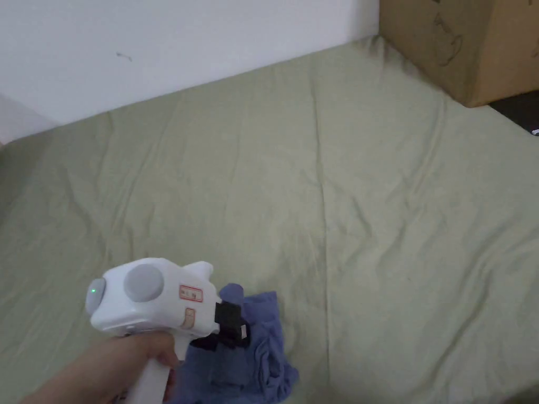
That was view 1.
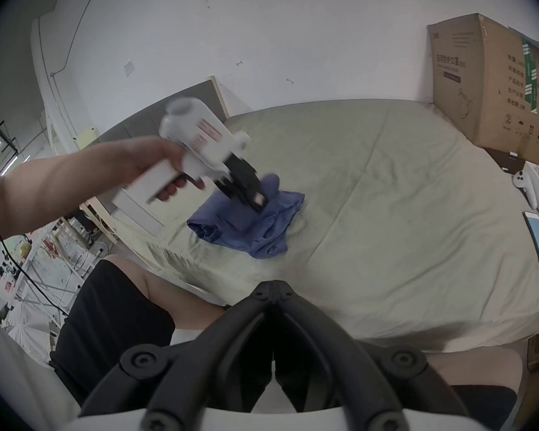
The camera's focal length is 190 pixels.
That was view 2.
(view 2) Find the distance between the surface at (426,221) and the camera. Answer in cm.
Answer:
27.5cm
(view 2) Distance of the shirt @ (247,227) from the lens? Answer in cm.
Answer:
35.6cm
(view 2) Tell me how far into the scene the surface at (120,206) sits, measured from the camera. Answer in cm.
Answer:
19.9cm
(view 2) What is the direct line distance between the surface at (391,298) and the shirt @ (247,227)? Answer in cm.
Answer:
27.5cm
